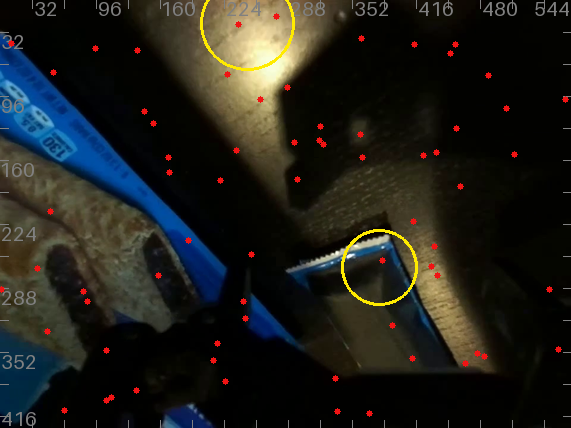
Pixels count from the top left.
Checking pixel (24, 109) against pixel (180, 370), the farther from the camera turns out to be pixel (24, 109).
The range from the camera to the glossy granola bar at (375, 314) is 22.4 centimeters.
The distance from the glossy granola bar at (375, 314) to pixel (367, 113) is 11.1 centimeters.
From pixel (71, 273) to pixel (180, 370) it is 6.4 centimeters.
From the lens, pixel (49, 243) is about 15.0 centimeters away.
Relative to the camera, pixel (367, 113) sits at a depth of 16.0 centimeters.
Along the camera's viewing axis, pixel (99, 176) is 17.7 centimeters out.
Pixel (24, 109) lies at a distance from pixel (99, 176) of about 3.5 centimeters.
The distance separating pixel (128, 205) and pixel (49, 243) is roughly 3.9 centimeters.
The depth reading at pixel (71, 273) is 15.2 centimeters.
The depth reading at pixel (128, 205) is 18.3 centimeters.
